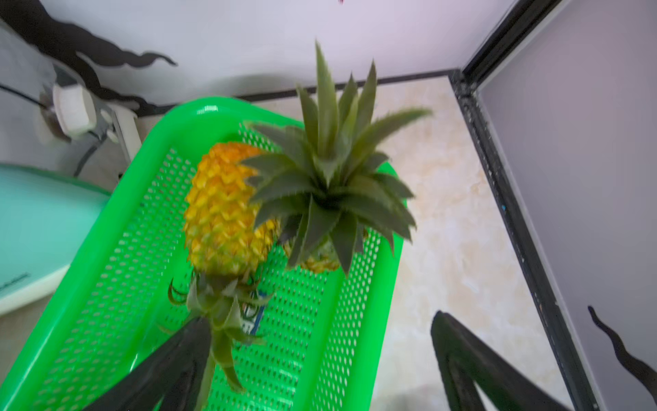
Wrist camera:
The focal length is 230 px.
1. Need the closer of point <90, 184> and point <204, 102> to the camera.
Looks like point <90, 184>.
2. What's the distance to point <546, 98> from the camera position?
The depth is 0.330 m.
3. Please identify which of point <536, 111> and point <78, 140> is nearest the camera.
Point <78, 140>, by the look of it.
